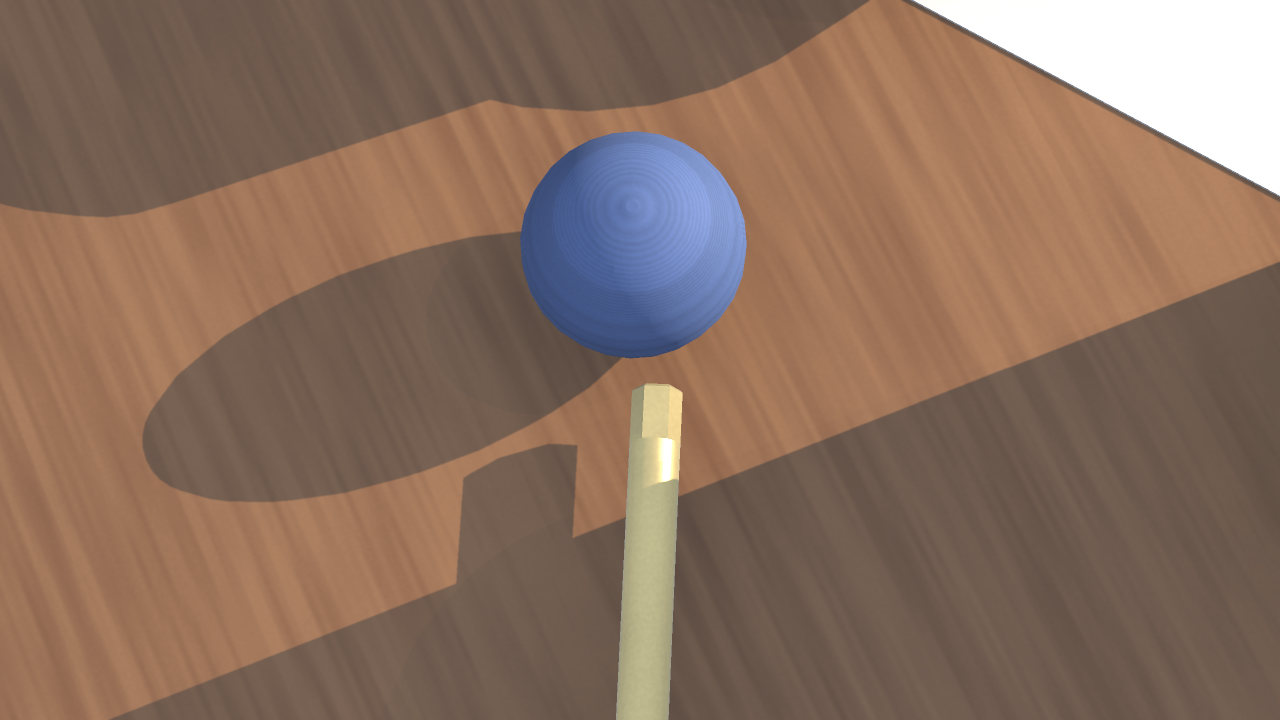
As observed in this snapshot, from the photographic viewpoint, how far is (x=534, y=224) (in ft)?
1.388

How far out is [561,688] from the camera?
43.1cm

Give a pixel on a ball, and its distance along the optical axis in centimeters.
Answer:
(633,244), 41.3 centimeters

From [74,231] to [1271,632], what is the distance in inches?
9.01

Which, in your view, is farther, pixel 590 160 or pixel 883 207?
pixel 883 207

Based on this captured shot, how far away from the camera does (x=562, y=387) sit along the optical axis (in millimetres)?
447

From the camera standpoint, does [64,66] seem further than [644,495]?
Yes

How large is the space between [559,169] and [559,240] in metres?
0.014

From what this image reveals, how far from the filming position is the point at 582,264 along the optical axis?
415 millimetres

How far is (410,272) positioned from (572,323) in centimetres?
4.4

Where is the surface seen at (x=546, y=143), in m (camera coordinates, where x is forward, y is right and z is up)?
(0.460, -0.018, 0.041)

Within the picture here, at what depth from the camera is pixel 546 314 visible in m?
0.430

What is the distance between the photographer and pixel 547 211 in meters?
0.421

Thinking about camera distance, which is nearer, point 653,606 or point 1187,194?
point 653,606

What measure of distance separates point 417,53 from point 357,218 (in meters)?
0.035

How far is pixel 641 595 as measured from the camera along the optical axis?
419 mm

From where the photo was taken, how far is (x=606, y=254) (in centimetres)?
41.4

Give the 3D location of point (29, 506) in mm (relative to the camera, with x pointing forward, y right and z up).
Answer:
(441, -110, -26)
